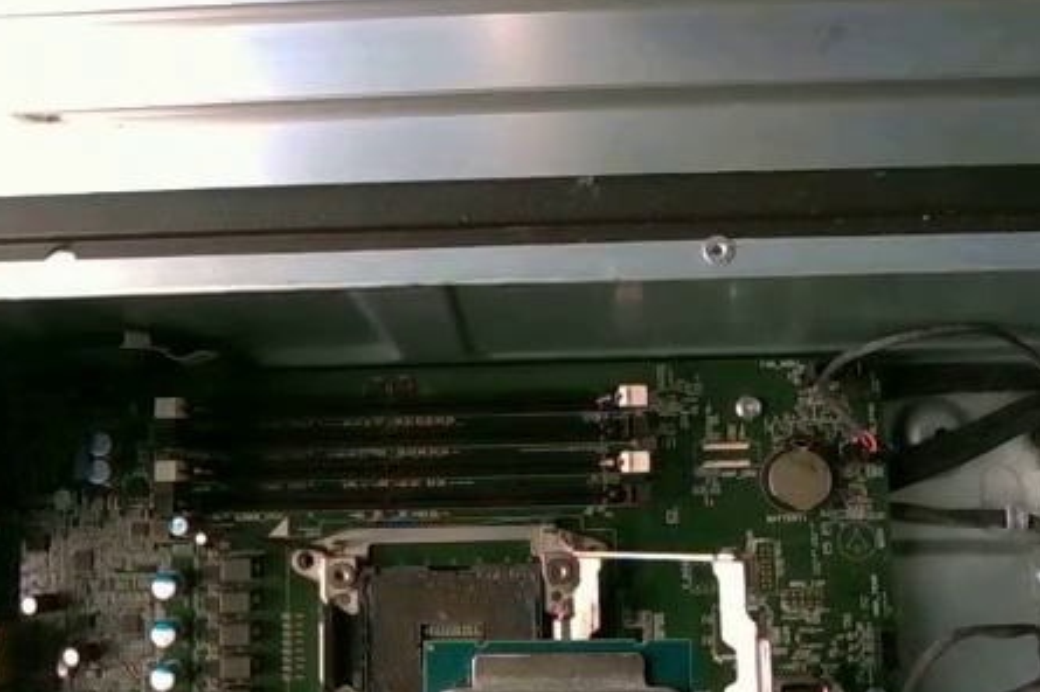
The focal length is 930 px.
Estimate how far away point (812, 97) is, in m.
0.33
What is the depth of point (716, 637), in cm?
29.6
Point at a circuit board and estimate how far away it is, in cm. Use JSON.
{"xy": [246, 559], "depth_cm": 29.9}
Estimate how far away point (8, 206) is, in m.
0.16
